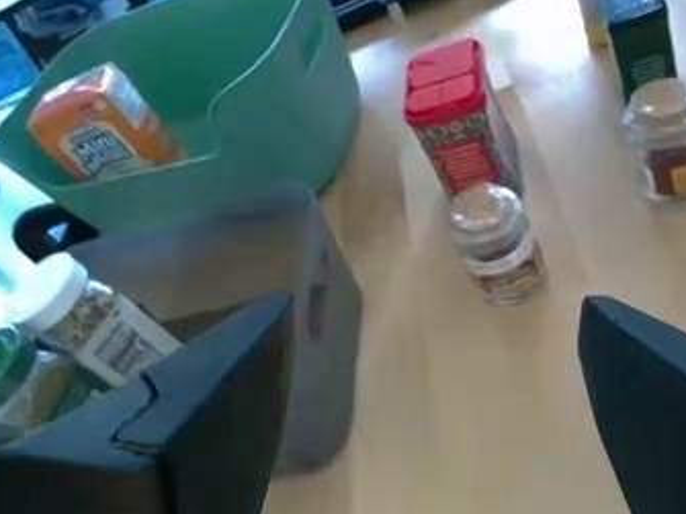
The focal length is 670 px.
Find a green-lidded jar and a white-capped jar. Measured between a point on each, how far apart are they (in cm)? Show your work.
Green-lidded jar: at (15, 386), depth ≈ 32.1 cm
White-capped jar: at (66, 306), depth ≈ 34.5 cm
Difference in the image plane ≈ 3.8 cm
Depth difference = 34.5 − 32.1 = 2.4 cm
Straight-line distance = √(difference in the image plane² + depth difference²) = √(3.8² + 2.4²) = 4.5 cm
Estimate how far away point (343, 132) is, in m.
0.505
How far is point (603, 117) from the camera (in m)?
0.424
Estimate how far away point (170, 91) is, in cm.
63.4
